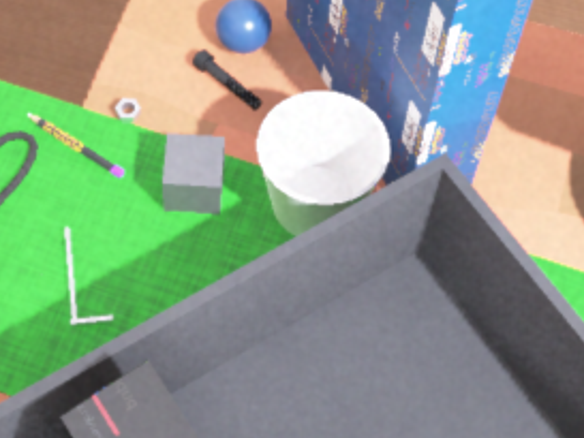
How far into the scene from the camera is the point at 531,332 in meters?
0.97

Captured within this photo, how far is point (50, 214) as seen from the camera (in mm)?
1061

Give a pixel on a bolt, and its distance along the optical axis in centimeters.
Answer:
(221, 75), 111.2 centimeters

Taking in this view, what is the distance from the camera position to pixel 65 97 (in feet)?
5.96

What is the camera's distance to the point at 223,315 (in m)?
0.94

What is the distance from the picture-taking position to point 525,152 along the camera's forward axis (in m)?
1.11

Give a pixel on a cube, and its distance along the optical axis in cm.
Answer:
(193, 174), 103.6 cm

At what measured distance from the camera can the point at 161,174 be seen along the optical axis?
3.549 feet

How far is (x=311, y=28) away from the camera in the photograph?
110.6 centimetres

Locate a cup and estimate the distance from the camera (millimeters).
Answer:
(319, 157), 1078 millimeters

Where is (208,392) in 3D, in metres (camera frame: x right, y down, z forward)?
(-0.056, 0.116, 1.003)

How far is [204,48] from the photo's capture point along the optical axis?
1.14m

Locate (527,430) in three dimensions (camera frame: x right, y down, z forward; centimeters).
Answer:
(15.2, 13.8, 100.4)
